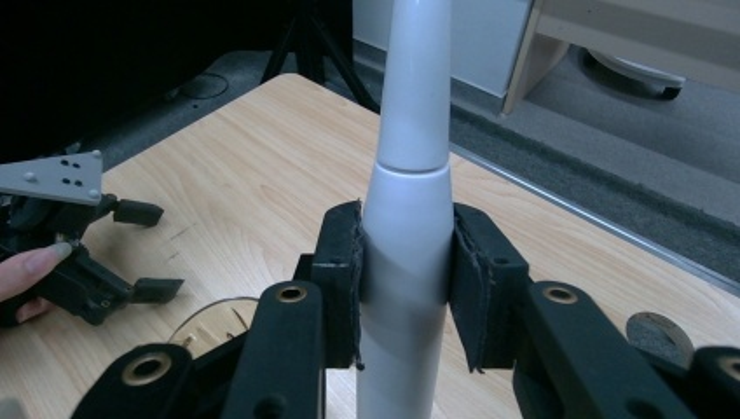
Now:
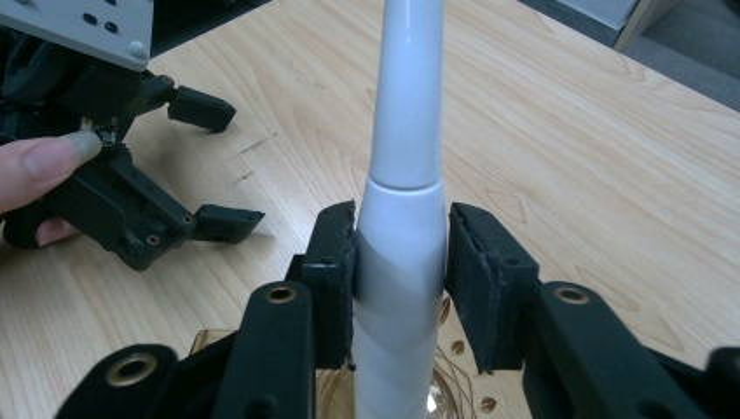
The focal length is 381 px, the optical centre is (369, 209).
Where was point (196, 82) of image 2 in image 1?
[135, 191]
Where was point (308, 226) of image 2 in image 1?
[218, 284]
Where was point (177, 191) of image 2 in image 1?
[122, 271]
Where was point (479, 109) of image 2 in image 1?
[337, 191]
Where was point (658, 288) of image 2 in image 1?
hidden
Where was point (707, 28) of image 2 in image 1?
[571, 91]
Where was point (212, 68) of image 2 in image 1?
[147, 179]
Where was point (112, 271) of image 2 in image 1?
[74, 334]
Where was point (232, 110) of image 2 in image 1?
[161, 210]
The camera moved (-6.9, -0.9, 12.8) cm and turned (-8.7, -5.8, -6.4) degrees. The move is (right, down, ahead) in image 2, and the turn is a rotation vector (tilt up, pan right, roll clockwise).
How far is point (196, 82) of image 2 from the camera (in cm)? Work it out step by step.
Same point in image 1: (135, 191)
Lens distortion: small
Without the rotation = (135, 191) rotated by (8.7, 5.8, 6.4) degrees = (187, 111)
Disparity in y = 111 - 82 = 29 px
Pixels from centre = 111 - 209 = -98 px
Depth = (focal length · move down - pixels from centre · move ahead) / disparity = (381 · (-0.9) - (-98) · 12.8) / 29 = (-342.9 - (-1254.4)) / 29 = 911.5 / 29 = 31.4 cm
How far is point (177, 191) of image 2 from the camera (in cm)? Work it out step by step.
Same point in image 1: (122, 271)
Lens distortion: small
Without the rotation = (122, 271) rotated by (8.7, 5.8, 6.4) degrees = (173, 187)
Disparity in x = 173 - 177 = -4 px, too small to triangulate
Depth by eye ≈ 25.5 cm
